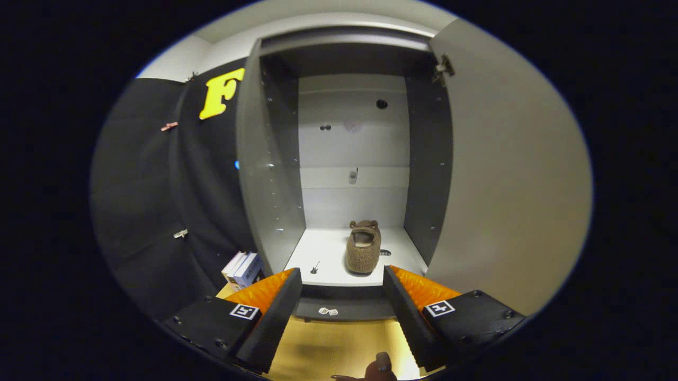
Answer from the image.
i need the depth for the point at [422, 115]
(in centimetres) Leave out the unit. 36.4
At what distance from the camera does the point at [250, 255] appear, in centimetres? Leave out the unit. 52.1
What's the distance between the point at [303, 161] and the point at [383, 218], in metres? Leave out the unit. 0.341
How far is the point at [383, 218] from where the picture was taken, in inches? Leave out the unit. 22.5
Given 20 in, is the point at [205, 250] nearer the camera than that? no
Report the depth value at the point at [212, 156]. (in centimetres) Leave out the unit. 66.4
